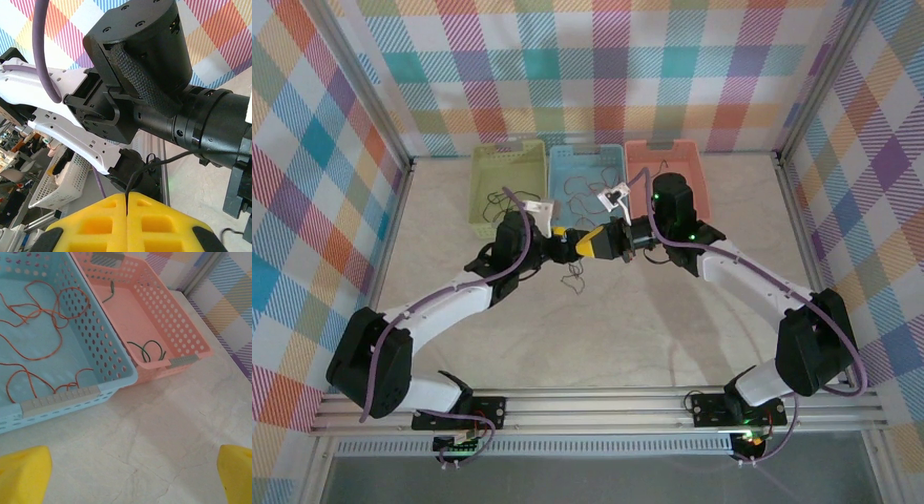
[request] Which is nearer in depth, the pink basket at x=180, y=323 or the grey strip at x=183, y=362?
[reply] The grey strip
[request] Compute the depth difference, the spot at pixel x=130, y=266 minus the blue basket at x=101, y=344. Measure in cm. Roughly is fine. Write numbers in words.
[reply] Seventeen centimetres
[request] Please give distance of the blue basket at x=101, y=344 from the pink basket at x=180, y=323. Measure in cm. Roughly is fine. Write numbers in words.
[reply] Twenty-two centimetres
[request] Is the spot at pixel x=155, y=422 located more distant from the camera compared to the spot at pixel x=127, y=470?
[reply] Yes
